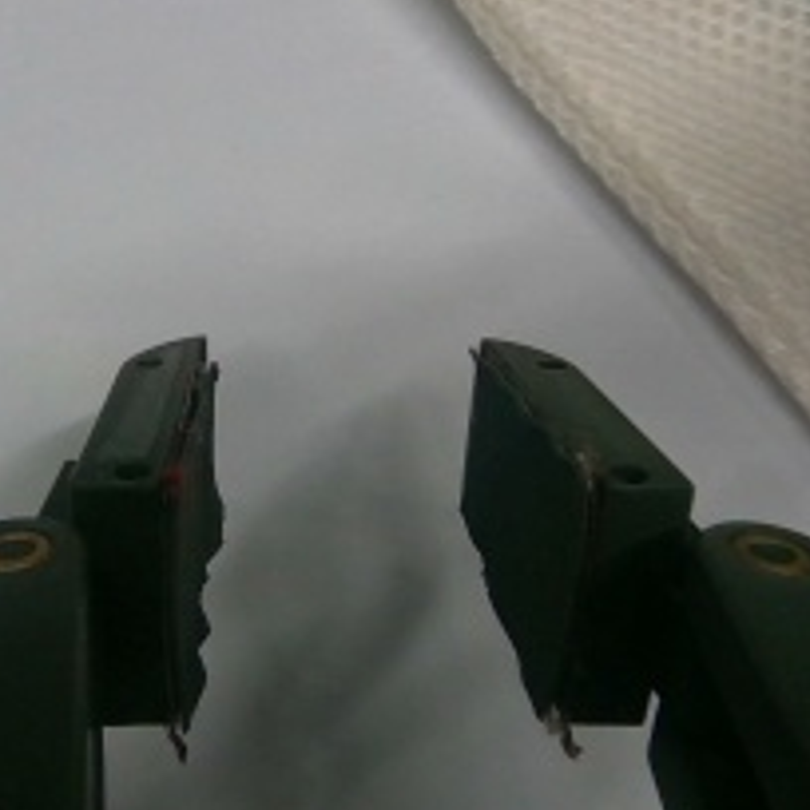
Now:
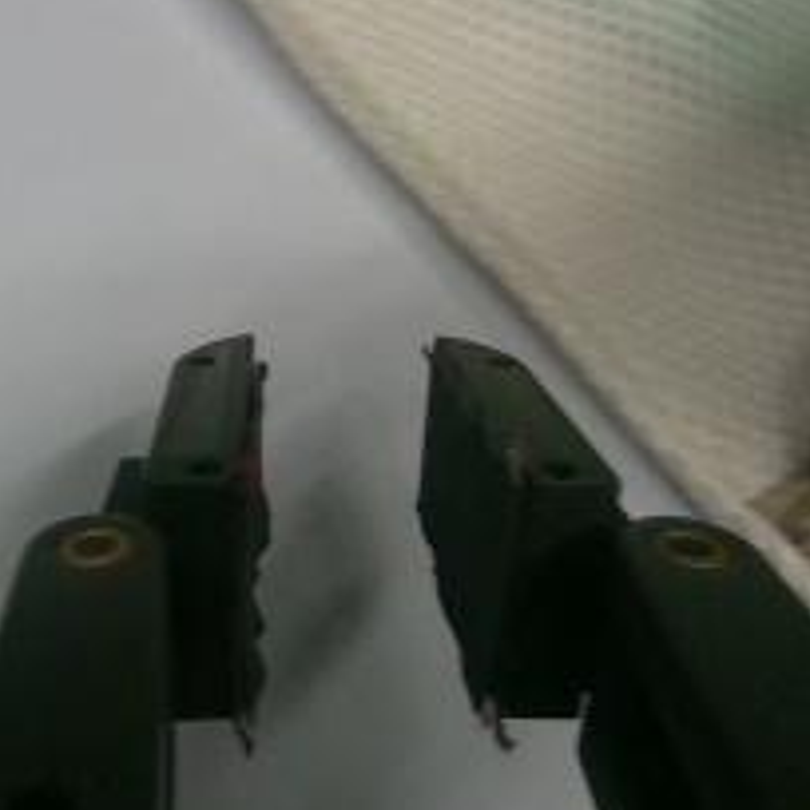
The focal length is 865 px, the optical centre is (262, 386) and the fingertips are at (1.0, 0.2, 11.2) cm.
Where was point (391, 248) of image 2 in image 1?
[589, 248]
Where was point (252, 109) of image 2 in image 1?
[448, 102]
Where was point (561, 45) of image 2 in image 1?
[781, 42]
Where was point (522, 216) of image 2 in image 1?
[730, 222]
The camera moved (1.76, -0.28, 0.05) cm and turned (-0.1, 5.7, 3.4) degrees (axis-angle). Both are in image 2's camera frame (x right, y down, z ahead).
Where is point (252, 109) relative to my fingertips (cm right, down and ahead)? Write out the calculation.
In image 1: (448, 102)
Lens distortion: small
Corrected for the turn = (448, 102) rotated by (0.1, -5.7, -3.4) degrees = (343, 97)
Disparity in x = 343 - 252 = 91 px
Pixels from centre = 343 - 262 = 81 px
Depth = (focal length * move right - pixels from centre * move ahead) / disparity = (865 * 1.76 - 81 * 0.05) / 91 = (1522.4 - 4.05) / 91 = 1518.35 / 91 = 16.7 cm
Right of the camera = (x - centre x) * depth / focal length = (252 - 262) * 16.7 / 865 = -0.2 cm
Down from the camera = (y - centre y) * depth / focal length = (109 - 386) * 16.7 / 865 = -5.3 cm
From the fingertips = (right, down, depth) - fingertips = (-0.2, -5.3, 16.7) - (1.0, 0.2, 11.2) = (-1.2, -5.5, 5.5) cm
Between the fingers? no
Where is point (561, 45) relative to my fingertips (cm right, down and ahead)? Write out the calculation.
In image 1: (781, 42)
Lens distortion: small
Corrected for the turn = (781, 42) rotated by (0.1, -5.7, -3.4) degrees = (651, 32)
Disparity in x = 651 - 561 = 90 px
Pixels from centre = 651 - 262 = 389 px
Depth = (focal length * move right - pixels from centre * move ahead) / disparity = (865 * 1.76 - 389 * 0.05) / 90 = (1522.4 - 19.45) / 90 = 1502.95 / 90 = 16.7 cm
Right of the camera = (x - centre x) * depth / focal length = (561 - 262) * 16.7 / 865 = 5.8 cm
Down from the camera = (y - centre y) * depth / focal length = (45 - 386) * 16.7 / 865 = -6.6 cm
From the fingertips = (right, down, depth) - fingertips = (5.8, -6.6, 16.7) - (1.0, 0.2, 11.2) = (4.8, -6.8, 5.5) cm
Between the fingers? no
